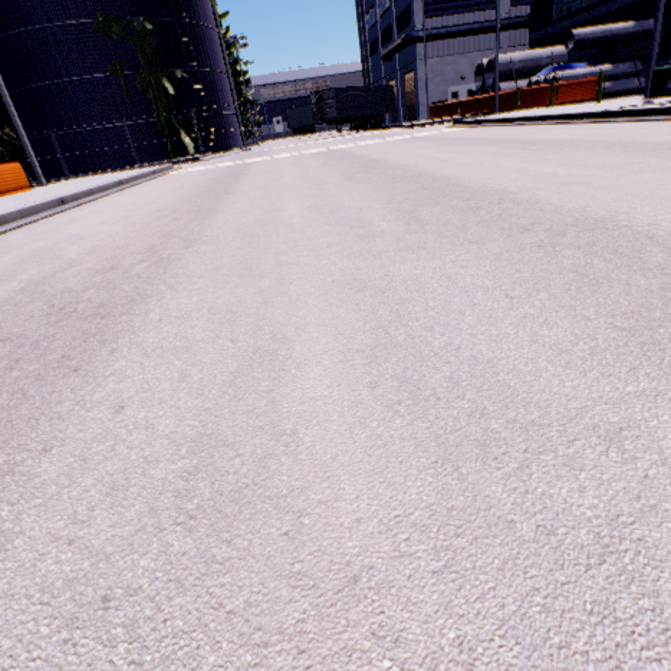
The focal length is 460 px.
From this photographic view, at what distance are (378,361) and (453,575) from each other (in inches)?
45.3

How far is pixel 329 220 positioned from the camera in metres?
5.52

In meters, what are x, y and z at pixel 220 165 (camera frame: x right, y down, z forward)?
(-5.25, -7.71, 22.47)

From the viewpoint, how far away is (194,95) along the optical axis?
3897 centimetres

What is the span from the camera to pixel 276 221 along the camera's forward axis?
596 centimetres

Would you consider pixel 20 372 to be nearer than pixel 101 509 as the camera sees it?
No

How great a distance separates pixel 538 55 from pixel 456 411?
41732mm

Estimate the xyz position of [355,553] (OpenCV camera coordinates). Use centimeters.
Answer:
(5, 56, 113)

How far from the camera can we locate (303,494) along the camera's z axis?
4.45 ft

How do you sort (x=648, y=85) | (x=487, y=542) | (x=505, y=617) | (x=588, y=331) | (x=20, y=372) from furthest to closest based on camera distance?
(x=648, y=85) > (x=20, y=372) > (x=588, y=331) > (x=487, y=542) > (x=505, y=617)

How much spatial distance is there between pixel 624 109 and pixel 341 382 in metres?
15.2

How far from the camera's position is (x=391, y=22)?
5155 centimetres

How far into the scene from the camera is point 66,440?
1.87m

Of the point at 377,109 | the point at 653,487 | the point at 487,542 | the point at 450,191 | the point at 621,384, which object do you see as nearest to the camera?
the point at 487,542

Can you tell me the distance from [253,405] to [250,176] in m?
13.1

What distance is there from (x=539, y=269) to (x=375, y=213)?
2922 millimetres

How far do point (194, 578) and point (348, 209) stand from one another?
17.8 ft

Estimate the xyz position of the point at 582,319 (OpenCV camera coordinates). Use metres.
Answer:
(1.18, -0.07, 2.15)

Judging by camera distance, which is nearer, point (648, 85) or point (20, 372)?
point (20, 372)

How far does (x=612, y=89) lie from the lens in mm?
29683

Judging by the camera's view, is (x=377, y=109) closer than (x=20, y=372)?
No

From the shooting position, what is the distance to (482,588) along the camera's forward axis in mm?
979

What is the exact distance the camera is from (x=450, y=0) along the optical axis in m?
43.8
